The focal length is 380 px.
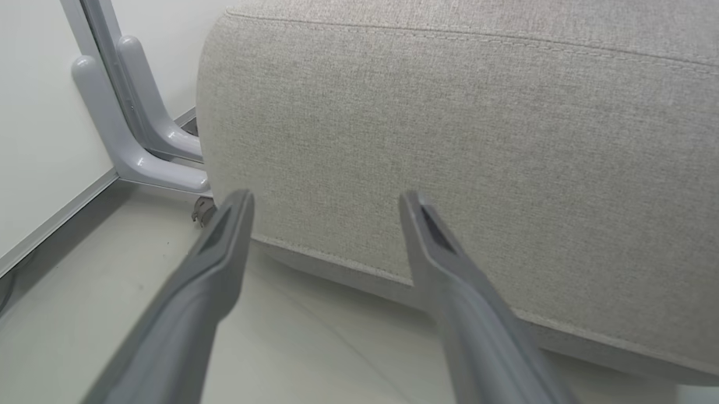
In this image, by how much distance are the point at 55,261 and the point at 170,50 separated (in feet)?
1.205

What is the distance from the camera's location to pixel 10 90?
379 mm

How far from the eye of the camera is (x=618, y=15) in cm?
22.5

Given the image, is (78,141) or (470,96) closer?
(470,96)

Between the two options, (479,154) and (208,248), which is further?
(479,154)

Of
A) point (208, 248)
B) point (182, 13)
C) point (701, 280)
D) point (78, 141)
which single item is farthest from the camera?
point (182, 13)

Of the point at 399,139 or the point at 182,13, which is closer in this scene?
the point at 399,139

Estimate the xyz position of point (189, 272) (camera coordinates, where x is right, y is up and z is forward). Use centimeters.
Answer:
(-3.5, -1.5, 7.8)

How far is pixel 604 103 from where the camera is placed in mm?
220

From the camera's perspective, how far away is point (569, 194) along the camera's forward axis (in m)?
0.248

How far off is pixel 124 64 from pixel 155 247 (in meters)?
0.268

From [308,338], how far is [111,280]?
27.9 cm

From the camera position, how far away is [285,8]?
0.279m

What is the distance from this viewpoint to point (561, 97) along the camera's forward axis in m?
0.225

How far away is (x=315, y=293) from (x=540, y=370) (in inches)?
17.59

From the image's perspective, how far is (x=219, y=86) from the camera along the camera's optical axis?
310 mm

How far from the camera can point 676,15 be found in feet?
0.723

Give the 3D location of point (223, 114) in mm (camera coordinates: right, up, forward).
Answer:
(-117, 76, 318)

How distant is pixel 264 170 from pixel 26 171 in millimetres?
327

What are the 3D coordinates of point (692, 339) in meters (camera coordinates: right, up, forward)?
(0.239, -0.098, 0.282)

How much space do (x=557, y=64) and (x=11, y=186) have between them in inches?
21.83

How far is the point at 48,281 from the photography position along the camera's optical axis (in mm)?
483

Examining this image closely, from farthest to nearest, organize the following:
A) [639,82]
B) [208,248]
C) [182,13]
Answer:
1. [182,13]
2. [639,82]
3. [208,248]
